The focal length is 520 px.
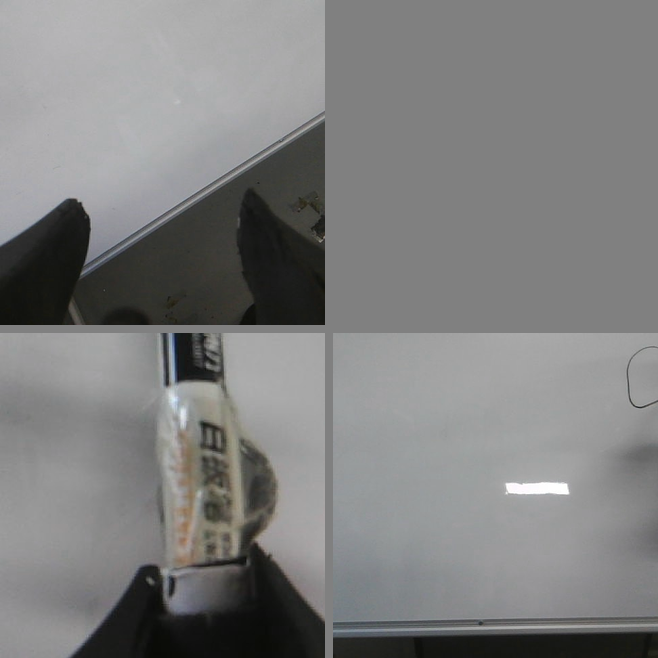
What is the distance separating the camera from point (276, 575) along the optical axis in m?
0.103

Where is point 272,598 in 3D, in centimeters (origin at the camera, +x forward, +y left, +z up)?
(9.6, -2.0, -1.9)

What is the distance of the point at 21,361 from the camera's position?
18.5cm

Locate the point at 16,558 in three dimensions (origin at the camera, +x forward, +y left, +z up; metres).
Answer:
(0.202, 0.054, -0.023)

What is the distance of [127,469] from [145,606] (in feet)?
0.341

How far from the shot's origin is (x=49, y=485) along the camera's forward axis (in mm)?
197

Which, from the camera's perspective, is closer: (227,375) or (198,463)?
(198,463)

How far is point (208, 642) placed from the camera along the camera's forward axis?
0.314ft

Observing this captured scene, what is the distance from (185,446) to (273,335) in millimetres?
85

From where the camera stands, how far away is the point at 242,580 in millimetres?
102

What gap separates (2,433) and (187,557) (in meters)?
0.113

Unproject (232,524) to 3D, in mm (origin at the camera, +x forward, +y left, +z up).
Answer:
(108, -14, -6)

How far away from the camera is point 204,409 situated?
11.3 centimetres

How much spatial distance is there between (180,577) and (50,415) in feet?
0.349

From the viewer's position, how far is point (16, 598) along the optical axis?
8.02 inches

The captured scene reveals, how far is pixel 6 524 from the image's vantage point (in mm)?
200

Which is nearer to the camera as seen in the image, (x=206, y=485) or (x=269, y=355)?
(x=206, y=485)

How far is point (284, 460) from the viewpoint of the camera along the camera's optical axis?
18.4 centimetres

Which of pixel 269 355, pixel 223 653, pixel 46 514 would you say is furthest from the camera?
pixel 46 514

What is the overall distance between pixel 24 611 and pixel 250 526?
0.399 ft

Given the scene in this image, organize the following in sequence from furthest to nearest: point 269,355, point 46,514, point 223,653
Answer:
point 46,514 → point 269,355 → point 223,653

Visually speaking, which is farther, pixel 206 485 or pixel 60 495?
pixel 60 495
